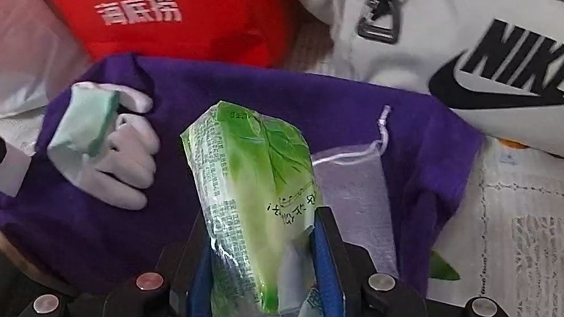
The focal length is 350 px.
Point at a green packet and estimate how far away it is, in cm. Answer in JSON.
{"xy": [250, 163], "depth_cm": 10.7}
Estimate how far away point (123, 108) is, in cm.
31.0
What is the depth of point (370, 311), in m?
0.069
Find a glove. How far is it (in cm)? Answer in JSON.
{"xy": [103, 150], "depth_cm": 27.6}
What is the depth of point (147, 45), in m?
0.317
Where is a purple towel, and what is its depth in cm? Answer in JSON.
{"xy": [90, 244], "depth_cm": 23.9}
